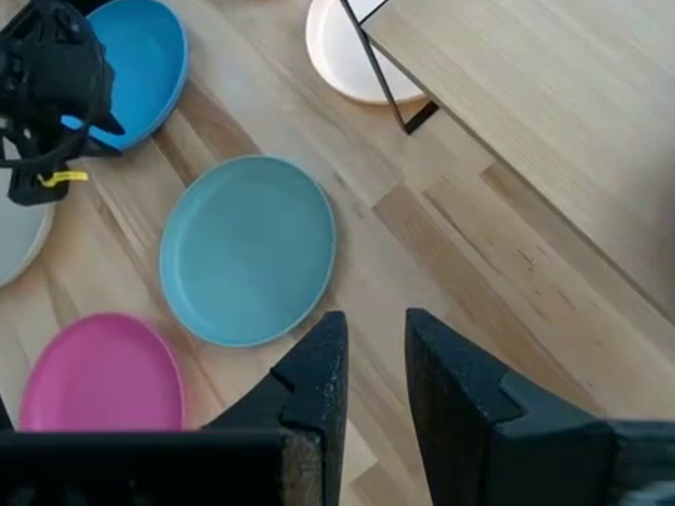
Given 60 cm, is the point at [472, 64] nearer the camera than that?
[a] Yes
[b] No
[a] Yes
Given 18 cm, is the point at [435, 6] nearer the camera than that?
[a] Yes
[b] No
[b] No
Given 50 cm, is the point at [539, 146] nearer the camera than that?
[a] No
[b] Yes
[b] Yes
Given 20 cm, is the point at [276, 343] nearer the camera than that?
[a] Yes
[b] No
[b] No
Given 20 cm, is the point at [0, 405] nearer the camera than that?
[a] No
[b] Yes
[a] No
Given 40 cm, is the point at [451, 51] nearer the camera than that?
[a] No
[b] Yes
[b] Yes
